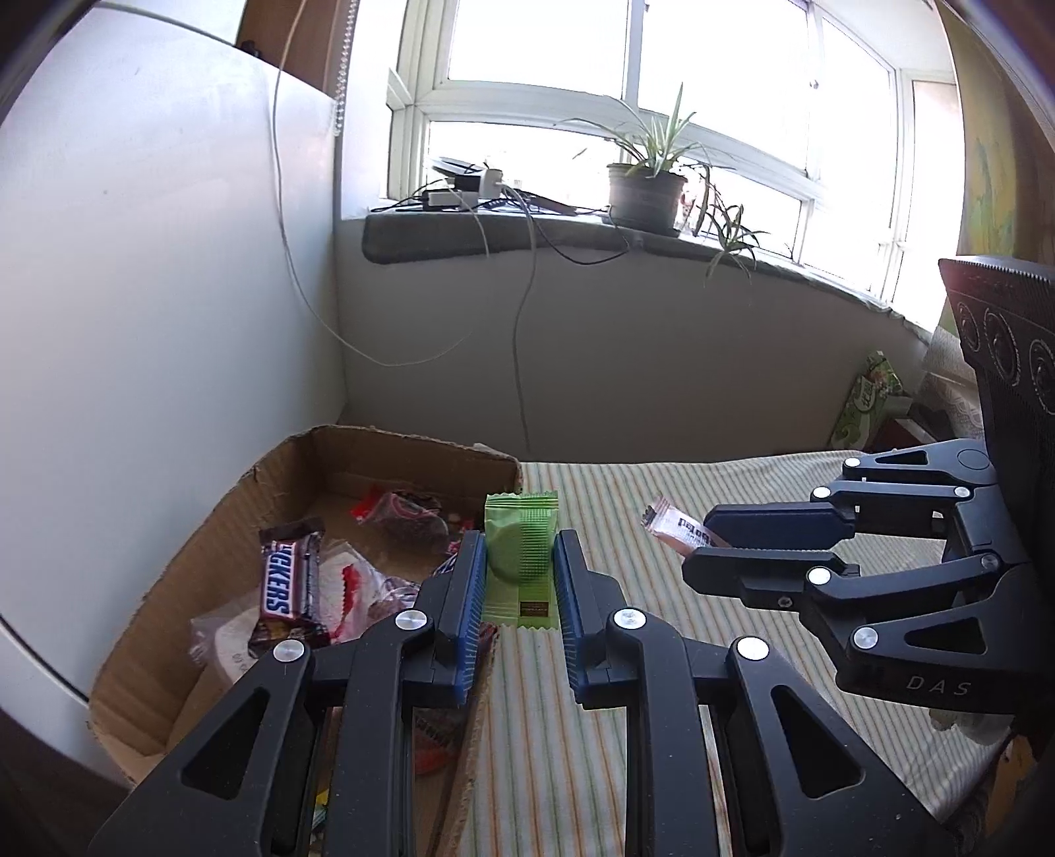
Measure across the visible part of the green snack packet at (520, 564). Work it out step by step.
Actual size ≈ 4.3 cm
Opposite edges: (520, 625), (521, 494)
Apparent size = √((521 - 520)² + (625 - 494)²) = 131 px
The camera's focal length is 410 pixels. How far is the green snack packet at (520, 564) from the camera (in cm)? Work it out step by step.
Depth = focal length × actual size / apparent size = 410 × 4.3 / 131 = 13.5 cm
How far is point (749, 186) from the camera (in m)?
1.19
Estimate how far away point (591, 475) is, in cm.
34.6
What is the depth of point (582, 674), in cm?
7.0
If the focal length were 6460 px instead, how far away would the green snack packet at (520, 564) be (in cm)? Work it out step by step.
Depth = focal length × actual size / apparent size = 6460 × 4.3 / 131 = 212.0 cm
